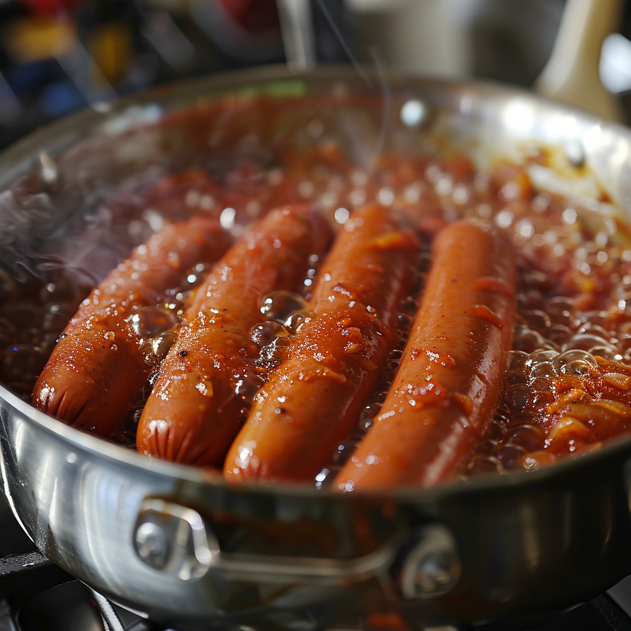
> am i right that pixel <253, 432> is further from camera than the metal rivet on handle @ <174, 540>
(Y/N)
Y
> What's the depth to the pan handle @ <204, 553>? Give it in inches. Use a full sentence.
From the viewpoint of this photo, the pan handle @ <204, 553> is 10.5 in away.
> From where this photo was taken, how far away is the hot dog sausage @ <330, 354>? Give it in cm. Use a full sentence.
In this image, the depth of the hot dog sausage @ <330, 354> is roughly 33.3 cm.
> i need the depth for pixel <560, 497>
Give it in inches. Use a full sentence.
In camera coordinates, pixel <560, 497> has a depth of 10.5 in.
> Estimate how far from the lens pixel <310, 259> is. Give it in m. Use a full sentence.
Relative to the camera, pixel <310, 259> sits at a depth of 0.416 m.
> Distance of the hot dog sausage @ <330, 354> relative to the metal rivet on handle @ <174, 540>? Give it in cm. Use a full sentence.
The direct distance between the metal rivet on handle @ <174, 540> and the hot dog sausage @ <330, 354> works out to 9.3 cm.
